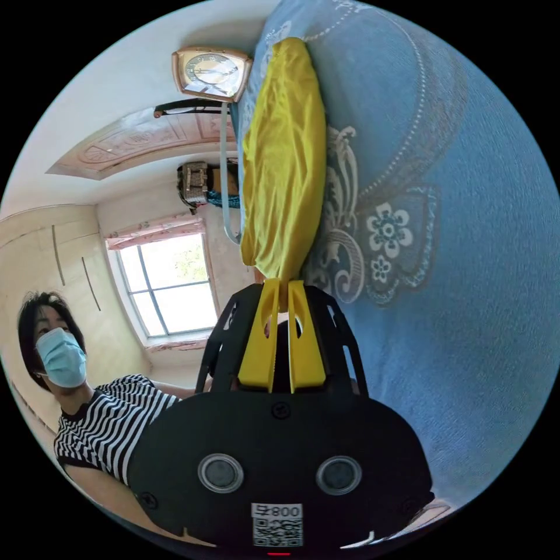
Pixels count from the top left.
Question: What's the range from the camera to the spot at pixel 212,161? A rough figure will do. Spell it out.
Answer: two hundred seven centimetres

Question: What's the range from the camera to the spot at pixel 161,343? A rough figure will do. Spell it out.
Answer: three hundred eighty-eight centimetres

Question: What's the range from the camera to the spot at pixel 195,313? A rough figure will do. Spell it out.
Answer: four hundred seventeen centimetres

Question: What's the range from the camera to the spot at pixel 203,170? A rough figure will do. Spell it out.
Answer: two hundred two centimetres

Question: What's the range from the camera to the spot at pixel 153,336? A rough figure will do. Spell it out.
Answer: four hundred five centimetres

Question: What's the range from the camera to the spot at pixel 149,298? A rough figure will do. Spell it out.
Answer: three hundred sixty-one centimetres

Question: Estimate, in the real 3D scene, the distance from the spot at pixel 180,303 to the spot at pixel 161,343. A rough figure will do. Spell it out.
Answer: one hundred forty-eight centimetres

